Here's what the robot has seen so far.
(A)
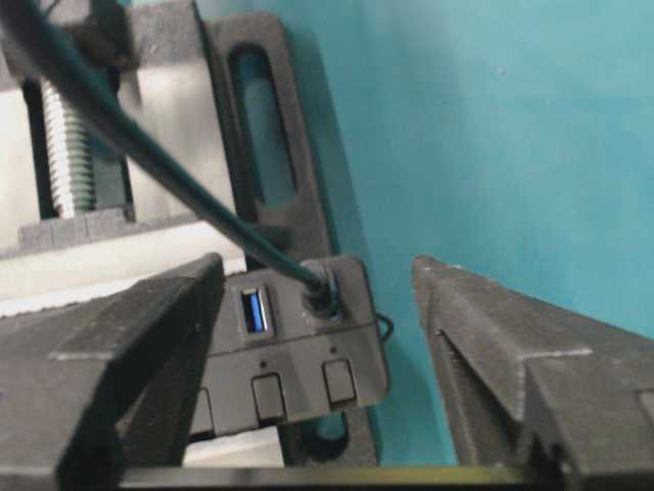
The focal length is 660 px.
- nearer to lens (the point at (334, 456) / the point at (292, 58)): the point at (334, 456)
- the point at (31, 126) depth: 23.6 cm
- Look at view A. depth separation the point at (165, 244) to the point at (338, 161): 6.7 cm
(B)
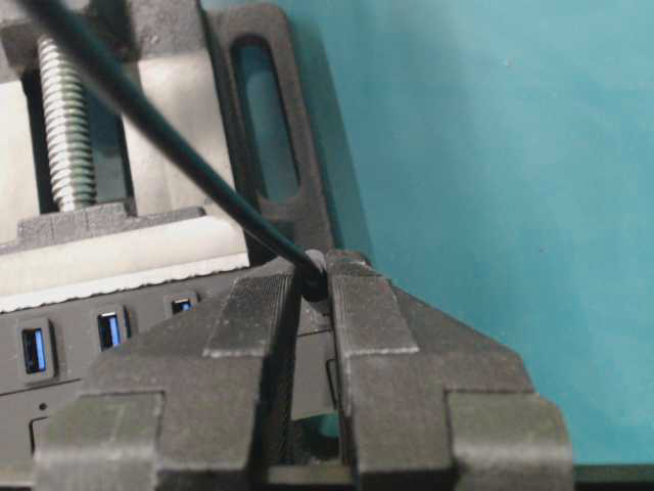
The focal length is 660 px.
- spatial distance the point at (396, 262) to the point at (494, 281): 3.9 cm
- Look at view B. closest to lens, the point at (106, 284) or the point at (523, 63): the point at (106, 284)
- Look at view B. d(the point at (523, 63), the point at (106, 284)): 19.2 cm
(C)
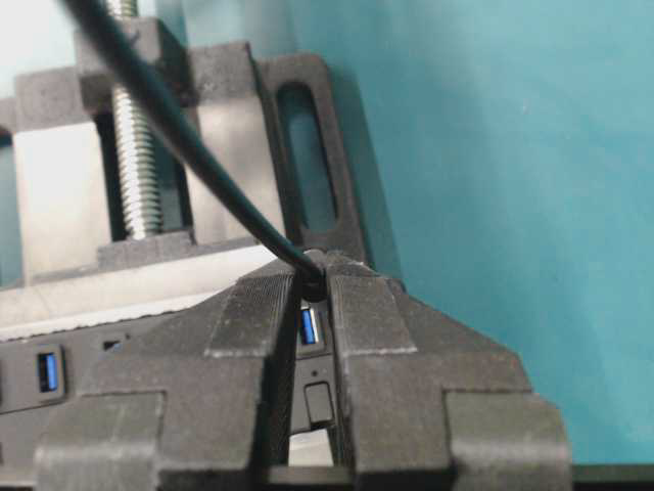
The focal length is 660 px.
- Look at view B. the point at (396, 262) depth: 26.0 cm
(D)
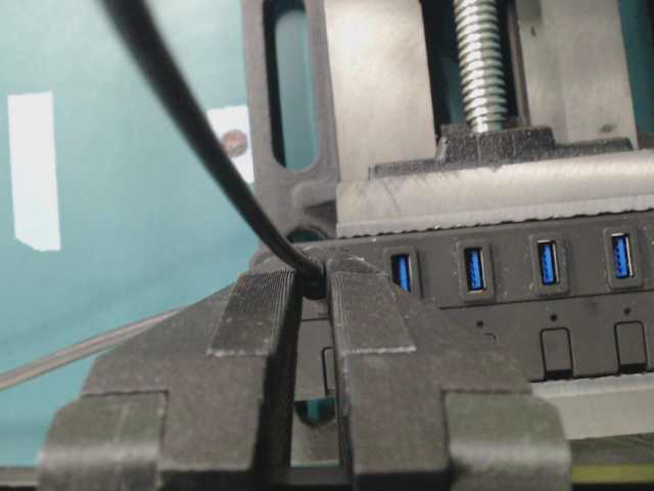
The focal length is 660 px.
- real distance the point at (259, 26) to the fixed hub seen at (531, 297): 12.8 cm
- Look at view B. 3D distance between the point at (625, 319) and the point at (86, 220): 20.2 cm
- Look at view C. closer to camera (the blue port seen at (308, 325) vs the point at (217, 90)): the blue port seen at (308, 325)
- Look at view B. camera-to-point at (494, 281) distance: 26.0 cm
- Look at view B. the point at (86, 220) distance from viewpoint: 20.5 cm
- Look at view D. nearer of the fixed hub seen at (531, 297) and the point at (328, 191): the fixed hub seen at (531, 297)
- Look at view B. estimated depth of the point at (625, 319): 25.9 cm
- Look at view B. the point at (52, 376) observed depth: 18.7 cm
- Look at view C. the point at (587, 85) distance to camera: 31.3 cm
